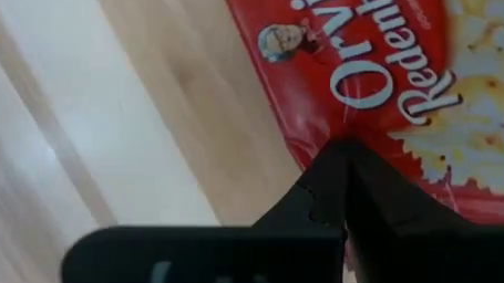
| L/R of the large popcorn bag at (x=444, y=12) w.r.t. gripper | Right. |
